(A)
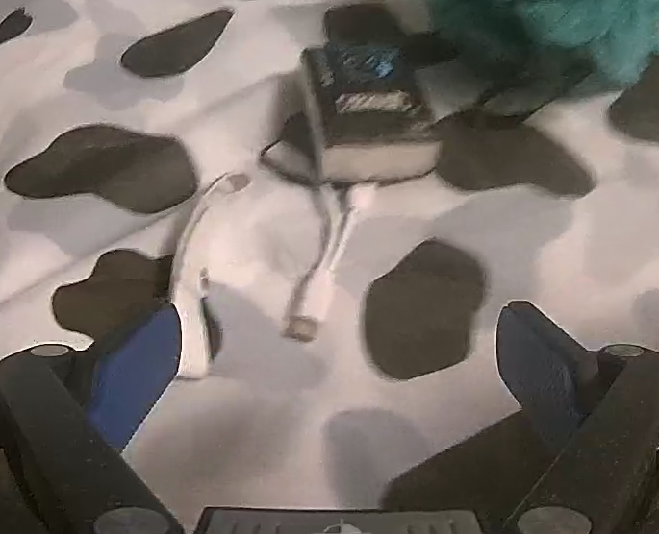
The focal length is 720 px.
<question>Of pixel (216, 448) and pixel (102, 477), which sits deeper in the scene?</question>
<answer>Pixel (216, 448)</answer>
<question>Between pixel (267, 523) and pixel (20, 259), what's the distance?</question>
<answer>Approx. 241 millimeters</answer>
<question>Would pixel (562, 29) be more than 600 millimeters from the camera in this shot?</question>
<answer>No</answer>
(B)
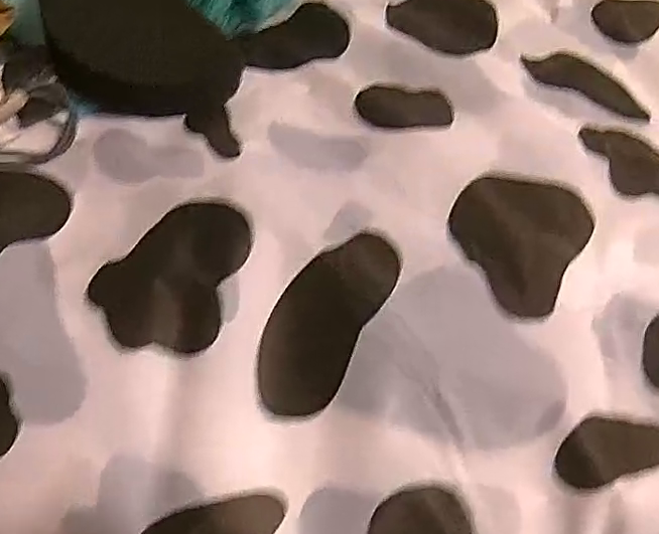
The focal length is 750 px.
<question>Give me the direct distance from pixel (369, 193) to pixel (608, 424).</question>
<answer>Approx. 149 millimeters</answer>
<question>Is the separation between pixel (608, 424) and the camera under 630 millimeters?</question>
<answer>Yes</answer>
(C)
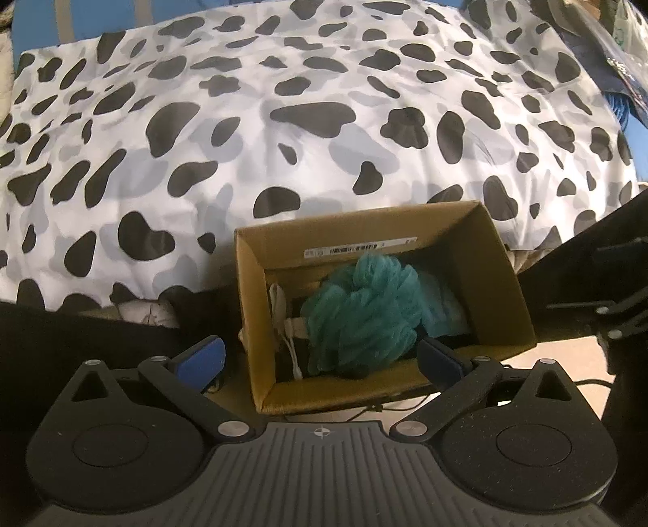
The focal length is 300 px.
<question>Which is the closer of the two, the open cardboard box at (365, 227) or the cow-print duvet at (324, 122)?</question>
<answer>The open cardboard box</answer>
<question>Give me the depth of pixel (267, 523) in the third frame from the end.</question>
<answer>Approx. 66 millimeters</answer>
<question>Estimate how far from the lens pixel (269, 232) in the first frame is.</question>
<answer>Approx. 293 millimeters</answer>
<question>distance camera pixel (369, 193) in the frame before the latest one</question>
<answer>Approx. 351 millimeters</answer>
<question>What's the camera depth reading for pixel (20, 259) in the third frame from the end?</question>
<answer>Approx. 274 millimeters</answer>
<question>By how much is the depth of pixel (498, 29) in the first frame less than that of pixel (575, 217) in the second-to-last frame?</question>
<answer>56 millimeters</answer>
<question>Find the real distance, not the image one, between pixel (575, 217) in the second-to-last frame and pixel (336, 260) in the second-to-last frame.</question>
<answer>Approx. 126 millimeters</answer>
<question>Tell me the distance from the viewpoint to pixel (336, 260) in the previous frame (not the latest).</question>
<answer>Approx. 321 millimeters</answer>
